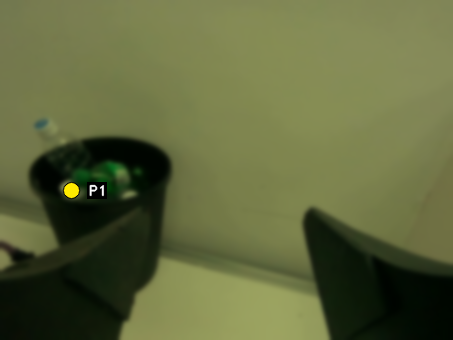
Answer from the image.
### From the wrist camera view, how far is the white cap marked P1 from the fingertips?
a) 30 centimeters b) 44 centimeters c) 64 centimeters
b) 44 centimeters

